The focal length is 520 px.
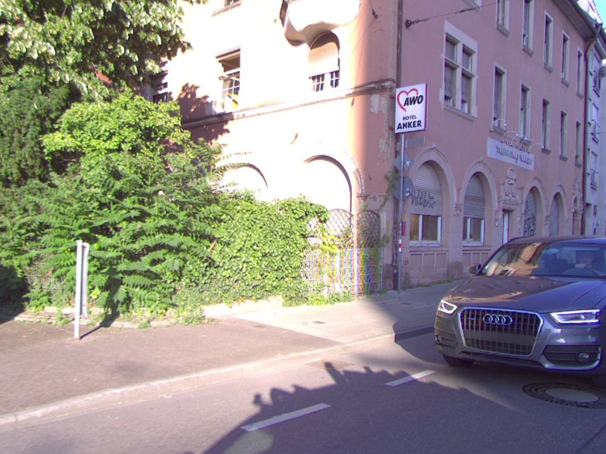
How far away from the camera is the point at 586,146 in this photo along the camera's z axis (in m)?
30.3

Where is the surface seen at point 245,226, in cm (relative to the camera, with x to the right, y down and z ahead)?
(-105, -2, 946)

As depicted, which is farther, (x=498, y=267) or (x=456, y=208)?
(x=456, y=208)

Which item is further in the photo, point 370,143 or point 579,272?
point 370,143

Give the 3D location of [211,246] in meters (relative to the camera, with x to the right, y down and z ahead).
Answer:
(-1.59, 0.33, 8.96)

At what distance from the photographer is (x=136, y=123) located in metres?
8.99

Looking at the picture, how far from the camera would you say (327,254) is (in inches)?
559

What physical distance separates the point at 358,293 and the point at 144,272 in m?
5.87

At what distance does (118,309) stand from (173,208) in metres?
1.82

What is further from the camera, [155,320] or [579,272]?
[155,320]

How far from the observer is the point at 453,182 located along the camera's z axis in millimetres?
16969

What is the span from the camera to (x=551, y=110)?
2524 cm

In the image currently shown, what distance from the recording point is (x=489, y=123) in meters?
19.3

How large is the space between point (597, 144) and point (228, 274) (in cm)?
3051

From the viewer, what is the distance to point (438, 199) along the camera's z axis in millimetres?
16796

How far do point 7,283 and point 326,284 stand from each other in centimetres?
657

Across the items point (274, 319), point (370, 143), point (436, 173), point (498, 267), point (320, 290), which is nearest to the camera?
point (498, 267)

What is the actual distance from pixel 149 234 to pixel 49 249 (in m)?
1.71

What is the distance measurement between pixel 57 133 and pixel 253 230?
12.5 ft

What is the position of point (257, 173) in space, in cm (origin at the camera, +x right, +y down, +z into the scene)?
(-151, -167, 1700)

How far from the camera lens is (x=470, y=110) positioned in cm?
1774

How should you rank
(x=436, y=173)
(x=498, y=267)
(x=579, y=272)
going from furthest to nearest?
(x=436, y=173) > (x=498, y=267) > (x=579, y=272)

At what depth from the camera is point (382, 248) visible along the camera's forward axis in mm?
13647
